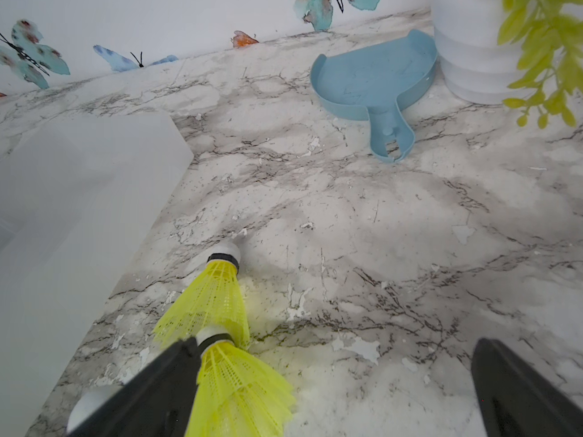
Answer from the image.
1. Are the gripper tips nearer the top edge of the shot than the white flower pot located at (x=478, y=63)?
no
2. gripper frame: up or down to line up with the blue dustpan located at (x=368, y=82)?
up
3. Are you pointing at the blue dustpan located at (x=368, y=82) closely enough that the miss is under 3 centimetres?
no
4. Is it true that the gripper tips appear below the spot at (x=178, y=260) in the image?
yes
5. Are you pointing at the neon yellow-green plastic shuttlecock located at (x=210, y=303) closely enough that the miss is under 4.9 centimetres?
no
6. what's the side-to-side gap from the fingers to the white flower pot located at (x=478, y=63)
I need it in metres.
right 0.122 metres
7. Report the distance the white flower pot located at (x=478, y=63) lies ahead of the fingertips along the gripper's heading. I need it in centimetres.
20.3 centimetres
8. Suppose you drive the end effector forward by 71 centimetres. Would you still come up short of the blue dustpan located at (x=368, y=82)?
no
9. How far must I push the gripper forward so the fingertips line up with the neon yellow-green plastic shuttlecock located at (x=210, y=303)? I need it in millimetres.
80 millimetres
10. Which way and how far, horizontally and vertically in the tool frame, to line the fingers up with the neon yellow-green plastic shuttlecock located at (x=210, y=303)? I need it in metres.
left 0.077 metres, then down 0.061 metres
